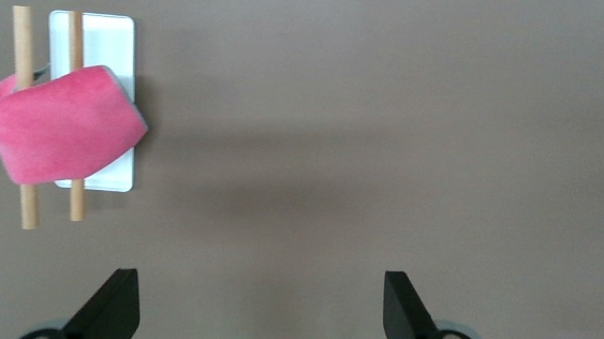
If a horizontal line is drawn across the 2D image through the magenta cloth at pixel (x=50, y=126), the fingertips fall below it.
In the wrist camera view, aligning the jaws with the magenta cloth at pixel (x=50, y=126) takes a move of 24.0 centimeters to the left and 3.4 centimeters up.
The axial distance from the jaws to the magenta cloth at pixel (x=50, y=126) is 27.2 centimeters.
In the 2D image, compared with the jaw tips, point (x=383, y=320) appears lower.
